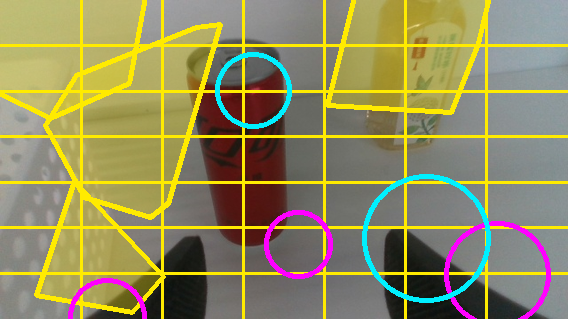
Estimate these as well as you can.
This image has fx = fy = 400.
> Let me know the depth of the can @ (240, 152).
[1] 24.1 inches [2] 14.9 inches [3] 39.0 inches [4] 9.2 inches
[4] 9.2 inches
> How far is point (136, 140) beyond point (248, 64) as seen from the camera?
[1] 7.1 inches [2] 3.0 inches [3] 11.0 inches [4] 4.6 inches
[1] 7.1 inches
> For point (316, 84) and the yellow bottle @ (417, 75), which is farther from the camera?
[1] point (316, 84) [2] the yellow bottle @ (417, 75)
[1] point (316, 84)
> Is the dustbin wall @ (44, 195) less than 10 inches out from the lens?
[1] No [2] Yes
[2] Yes
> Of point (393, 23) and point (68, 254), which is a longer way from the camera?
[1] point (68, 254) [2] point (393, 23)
[2] point (393, 23)
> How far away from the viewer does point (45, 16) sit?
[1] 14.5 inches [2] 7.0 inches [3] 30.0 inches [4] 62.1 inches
[1] 14.5 inches
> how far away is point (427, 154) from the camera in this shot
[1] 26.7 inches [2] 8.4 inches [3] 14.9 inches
[3] 14.9 inches
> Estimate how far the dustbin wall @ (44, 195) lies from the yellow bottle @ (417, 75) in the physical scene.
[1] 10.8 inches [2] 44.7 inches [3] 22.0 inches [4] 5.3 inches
[1] 10.8 inches
